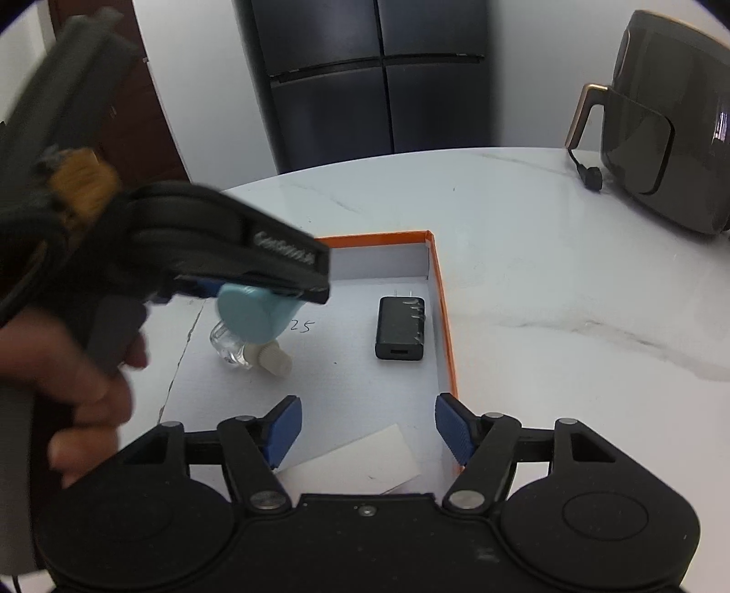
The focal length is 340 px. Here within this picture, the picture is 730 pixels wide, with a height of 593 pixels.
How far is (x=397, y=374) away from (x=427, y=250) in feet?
0.361

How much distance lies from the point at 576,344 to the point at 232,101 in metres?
1.225

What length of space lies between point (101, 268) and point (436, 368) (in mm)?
213

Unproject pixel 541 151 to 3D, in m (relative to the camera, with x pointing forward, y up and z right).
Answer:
(0.484, 0.293, 0.303)

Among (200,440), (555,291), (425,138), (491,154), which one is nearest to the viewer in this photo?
(200,440)

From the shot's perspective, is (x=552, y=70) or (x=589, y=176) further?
(x=552, y=70)

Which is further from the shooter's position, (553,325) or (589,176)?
(589,176)

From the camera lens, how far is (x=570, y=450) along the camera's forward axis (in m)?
0.069

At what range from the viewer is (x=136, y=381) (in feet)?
0.875

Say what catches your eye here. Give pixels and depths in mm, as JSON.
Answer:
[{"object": "white box", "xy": [361, 456], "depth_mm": 204}]

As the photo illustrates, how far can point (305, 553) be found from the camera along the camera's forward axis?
4.3cm

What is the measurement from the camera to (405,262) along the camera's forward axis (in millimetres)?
292

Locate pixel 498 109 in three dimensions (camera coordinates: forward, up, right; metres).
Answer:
(1.101, 0.843, 0.523)

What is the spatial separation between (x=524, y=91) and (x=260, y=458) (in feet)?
4.227

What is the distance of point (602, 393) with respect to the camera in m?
0.208

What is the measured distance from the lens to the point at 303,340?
0.888 ft

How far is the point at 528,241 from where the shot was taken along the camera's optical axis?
0.326 meters

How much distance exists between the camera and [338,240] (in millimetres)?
281
